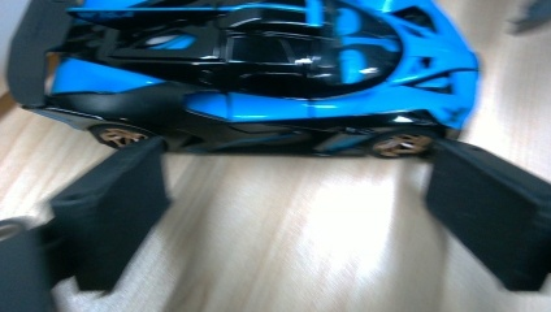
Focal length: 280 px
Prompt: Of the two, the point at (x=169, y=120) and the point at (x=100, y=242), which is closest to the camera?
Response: the point at (x=100, y=242)

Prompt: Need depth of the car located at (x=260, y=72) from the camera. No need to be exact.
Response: 79 mm

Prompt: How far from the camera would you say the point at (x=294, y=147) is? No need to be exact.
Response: 99 mm

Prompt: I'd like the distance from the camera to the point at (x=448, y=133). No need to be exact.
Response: 84 mm

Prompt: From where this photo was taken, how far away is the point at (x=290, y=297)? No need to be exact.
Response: 87 mm

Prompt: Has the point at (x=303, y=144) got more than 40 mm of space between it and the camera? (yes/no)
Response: yes

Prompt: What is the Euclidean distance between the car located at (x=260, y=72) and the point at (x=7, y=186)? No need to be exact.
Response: 100 mm

